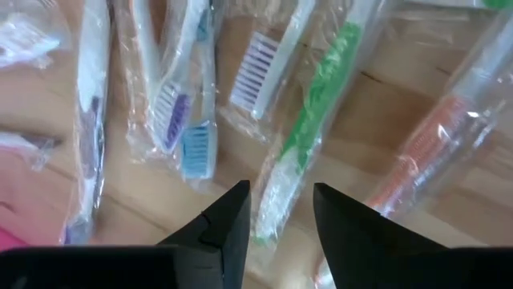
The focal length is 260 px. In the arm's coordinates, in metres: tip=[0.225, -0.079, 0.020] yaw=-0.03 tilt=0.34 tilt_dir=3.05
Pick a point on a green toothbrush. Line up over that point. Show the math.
Green toothbrush: pixel (335, 67)
Where the gripper would land: (289, 180)
Error right in the image ~ 0.017 m
Error up in the image ~ 0.050 m
Image right, in the arm's axes = (cos(yaw), sin(yaw)) = (cos(-0.03), sin(-0.03)) = (1.000, -0.030)
Image up, in the arm's axes = (-sin(yaw), cos(yaw)) = (0.030, 1.000)
Move = error right * image right + error up * image up = 0.017 * (1.000, -0.030) + 0.050 * (0.030, 1.000) = (0.019, 0.049) m
New position = tip + move = (0.225, -0.079) + (0.019, 0.049) = (0.244, -0.030) m
Length of the move = sqrt(0.019**2 + 0.049**2) = 0.053 m
Lined up before moving (within 0.02 m)? 0.053 >= 0.02, so no
